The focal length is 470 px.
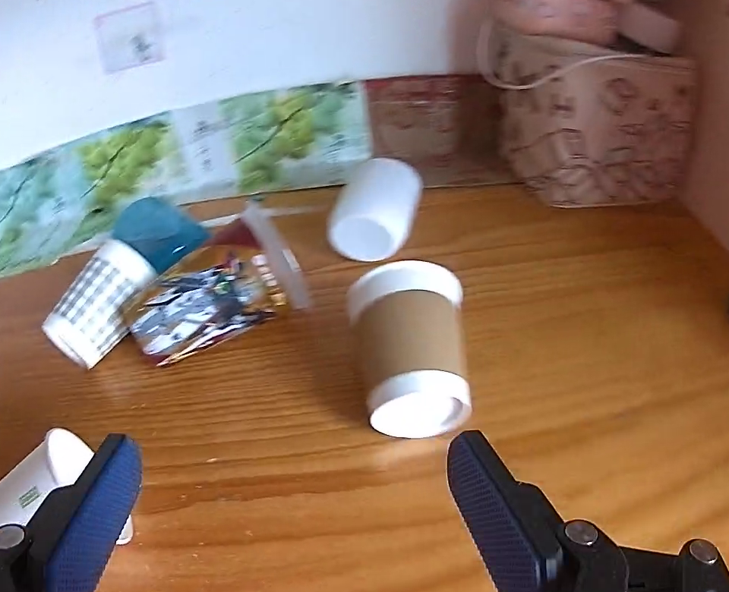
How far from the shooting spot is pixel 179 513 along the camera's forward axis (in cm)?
23.3

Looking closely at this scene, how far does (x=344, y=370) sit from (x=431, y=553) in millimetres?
137

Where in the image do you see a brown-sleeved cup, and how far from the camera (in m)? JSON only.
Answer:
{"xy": [410, 346], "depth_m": 0.247}

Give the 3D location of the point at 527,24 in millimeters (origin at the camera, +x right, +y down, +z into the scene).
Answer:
(160, -251, 367)

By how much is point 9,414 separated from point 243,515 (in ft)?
0.737

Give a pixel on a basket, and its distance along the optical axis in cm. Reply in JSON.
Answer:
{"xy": [593, 126], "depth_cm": 38.6}

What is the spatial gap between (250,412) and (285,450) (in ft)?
0.127

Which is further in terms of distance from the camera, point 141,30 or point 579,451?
point 141,30

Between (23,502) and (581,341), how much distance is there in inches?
14.28

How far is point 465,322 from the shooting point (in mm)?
337

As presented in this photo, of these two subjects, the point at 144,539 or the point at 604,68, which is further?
the point at 604,68

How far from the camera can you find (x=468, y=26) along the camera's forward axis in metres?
0.451

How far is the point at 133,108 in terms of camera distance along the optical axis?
1.496ft

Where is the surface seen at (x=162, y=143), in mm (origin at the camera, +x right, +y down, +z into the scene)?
(-231, -183, 491)

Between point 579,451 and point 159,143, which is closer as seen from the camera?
point 579,451

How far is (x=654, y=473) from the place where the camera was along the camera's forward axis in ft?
0.756

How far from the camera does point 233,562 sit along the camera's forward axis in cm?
21.2

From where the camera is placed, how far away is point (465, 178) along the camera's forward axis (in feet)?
1.635

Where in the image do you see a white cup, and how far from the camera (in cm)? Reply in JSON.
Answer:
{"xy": [373, 216], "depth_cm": 36.2}

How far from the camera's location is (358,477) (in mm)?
250
